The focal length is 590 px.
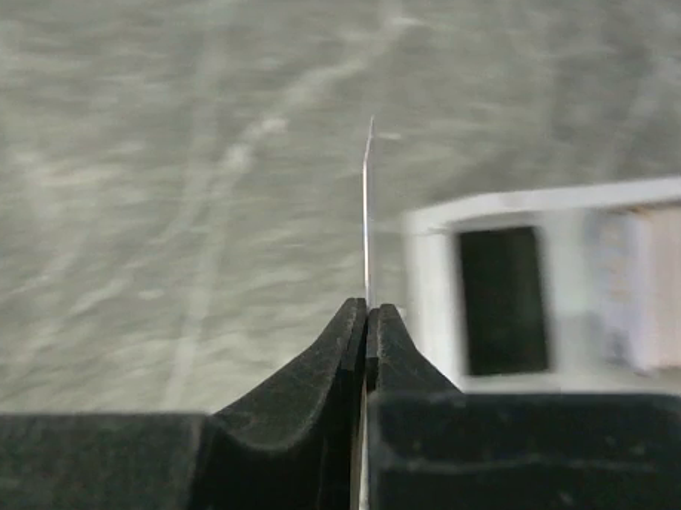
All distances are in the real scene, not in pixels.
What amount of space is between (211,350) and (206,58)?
0.198 m

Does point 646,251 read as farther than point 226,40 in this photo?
No

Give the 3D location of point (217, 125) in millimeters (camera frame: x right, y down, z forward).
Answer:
(-83, -88, 401)

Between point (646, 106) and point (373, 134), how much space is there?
0.176 m

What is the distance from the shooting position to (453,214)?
313 mm

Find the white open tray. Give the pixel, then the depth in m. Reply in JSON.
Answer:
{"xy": [591, 289], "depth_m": 0.350}

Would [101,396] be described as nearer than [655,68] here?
No

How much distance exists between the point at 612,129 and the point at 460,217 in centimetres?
13.2

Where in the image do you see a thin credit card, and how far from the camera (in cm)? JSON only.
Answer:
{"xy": [370, 208], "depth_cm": 38.1}

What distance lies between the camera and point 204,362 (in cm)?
39.9

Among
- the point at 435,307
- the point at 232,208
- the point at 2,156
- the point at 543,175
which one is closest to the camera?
the point at 435,307

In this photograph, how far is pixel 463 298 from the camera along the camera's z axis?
0.366 m

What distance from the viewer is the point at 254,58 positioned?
39.8 cm

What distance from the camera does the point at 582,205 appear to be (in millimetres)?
283

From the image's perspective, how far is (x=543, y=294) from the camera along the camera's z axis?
35.7 centimetres

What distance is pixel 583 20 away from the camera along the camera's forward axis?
0.359 meters

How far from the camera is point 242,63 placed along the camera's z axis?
399 mm

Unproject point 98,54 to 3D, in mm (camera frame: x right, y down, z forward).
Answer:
(-168, -141, 419)

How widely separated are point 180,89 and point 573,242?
281 mm
